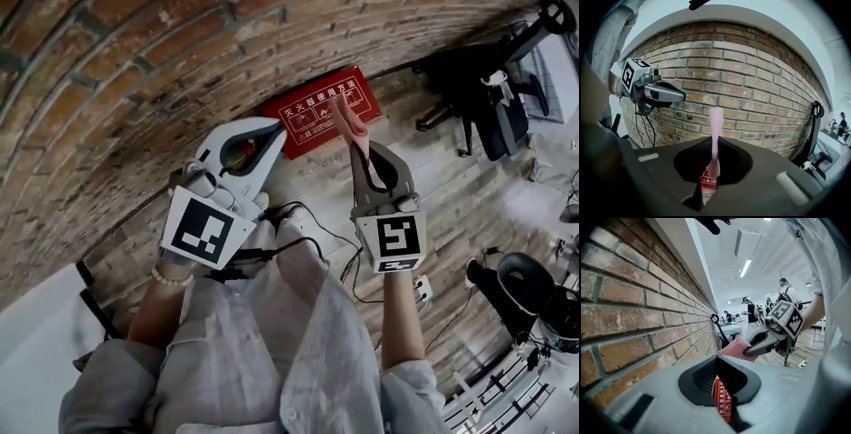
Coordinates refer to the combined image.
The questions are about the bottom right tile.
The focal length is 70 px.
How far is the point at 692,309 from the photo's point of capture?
46.4 cm

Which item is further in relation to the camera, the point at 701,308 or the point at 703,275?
the point at 701,308

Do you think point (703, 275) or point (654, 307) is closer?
point (654, 307)

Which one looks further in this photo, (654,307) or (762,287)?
(762,287)

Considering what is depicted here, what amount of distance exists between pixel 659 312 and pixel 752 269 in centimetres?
405.1

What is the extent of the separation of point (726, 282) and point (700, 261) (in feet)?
11.548

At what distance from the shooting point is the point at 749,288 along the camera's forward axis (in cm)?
344.8

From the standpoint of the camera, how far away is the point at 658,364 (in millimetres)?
131

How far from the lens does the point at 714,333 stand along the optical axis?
1.201 meters

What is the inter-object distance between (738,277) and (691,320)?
11.756ft

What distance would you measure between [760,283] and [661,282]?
4.719 meters

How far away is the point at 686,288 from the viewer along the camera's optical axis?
1.345ft

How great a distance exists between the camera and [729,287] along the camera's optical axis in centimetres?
340.1

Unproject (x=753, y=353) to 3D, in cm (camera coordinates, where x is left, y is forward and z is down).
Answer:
(-10.9, 17.7, 8.0)

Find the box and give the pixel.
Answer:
(724, 399)

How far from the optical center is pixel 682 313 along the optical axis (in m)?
0.312

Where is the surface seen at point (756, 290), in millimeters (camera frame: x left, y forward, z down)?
(-2455, 3516, -2126)

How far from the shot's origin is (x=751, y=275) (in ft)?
9.266
